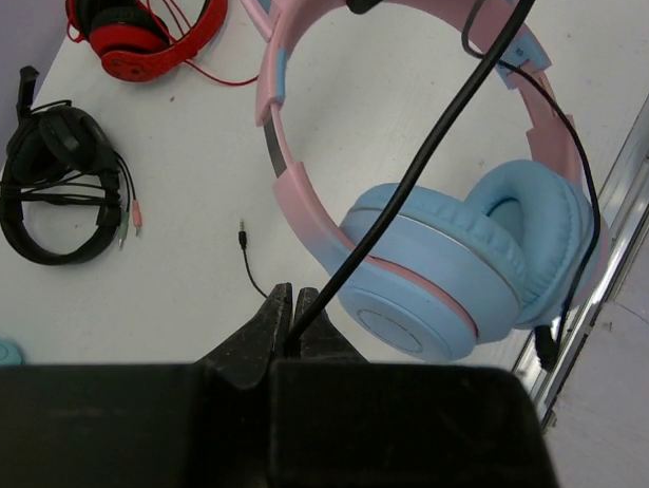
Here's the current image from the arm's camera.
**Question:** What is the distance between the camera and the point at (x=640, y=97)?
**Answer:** ~15.2 in

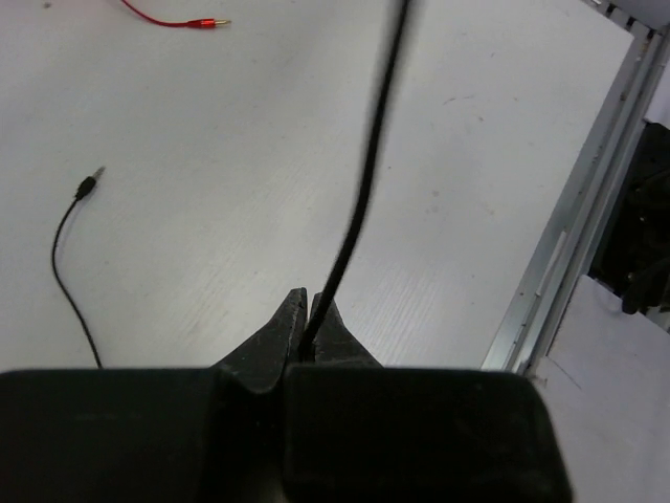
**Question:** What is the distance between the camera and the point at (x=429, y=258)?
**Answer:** ~14.0 in

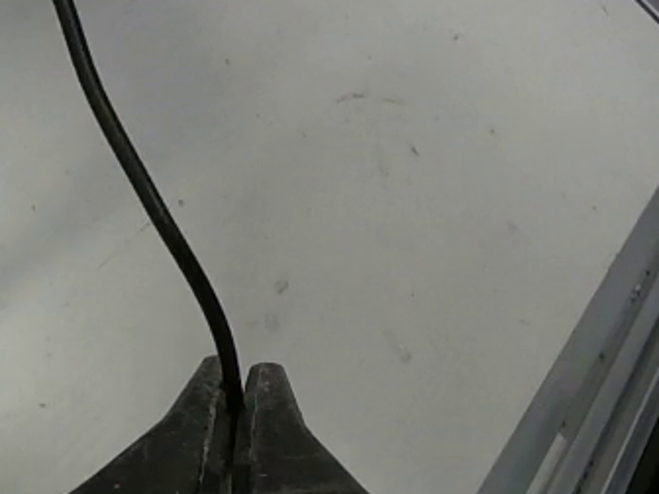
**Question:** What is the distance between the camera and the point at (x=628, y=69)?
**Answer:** ~17.9 in

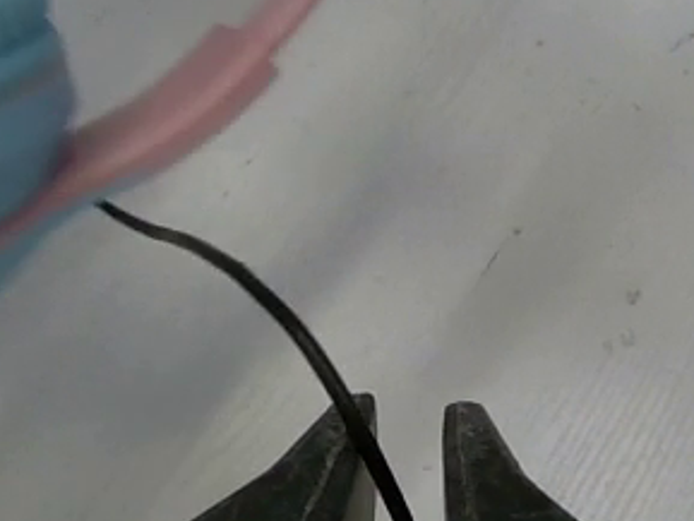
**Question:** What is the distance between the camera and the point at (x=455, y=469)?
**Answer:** ~4.3 in

